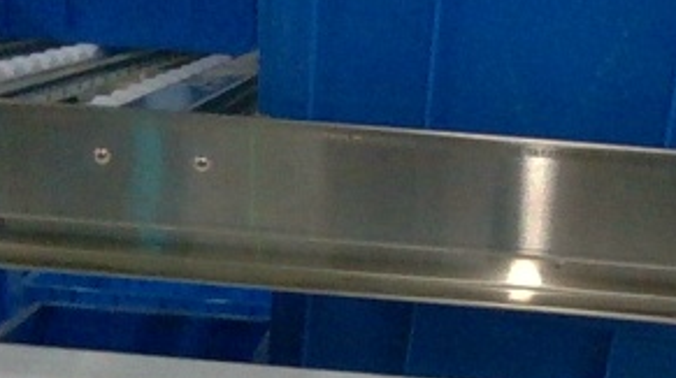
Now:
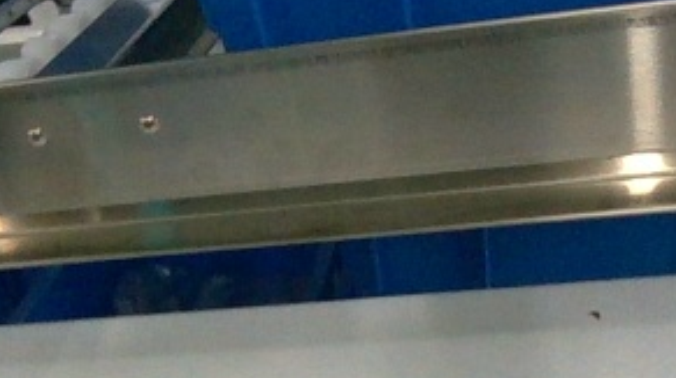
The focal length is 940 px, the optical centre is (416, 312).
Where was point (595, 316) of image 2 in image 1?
out of view
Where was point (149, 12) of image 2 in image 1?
[205, 93]
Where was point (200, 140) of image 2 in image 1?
[240, 184]
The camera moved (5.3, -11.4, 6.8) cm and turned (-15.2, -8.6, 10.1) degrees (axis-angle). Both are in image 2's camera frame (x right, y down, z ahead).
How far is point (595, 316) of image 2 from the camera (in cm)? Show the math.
In image 1: out of view, so can't triangulate
Depth ≈ 49.5 cm
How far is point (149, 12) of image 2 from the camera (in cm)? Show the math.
In image 1: (205, 93)
Lens distortion: small
Without the rotation = (205, 93) rotated by (15.2, 8.6, -10.1) degrees = (276, -150)
Shift in y = -150 − 12 = -162 px
Pixels from centre = -150 − 312 = -462 px
Depth = (focal length × move down − pixels from centre × move ahead) ÷ shift = (940 × (-11.4) − (-462) × 6.8) ÷ (-162) = (-10716 − (-3141.6)) ÷ (-162) = -7574.4 ÷ (-162) = 46.8 cm
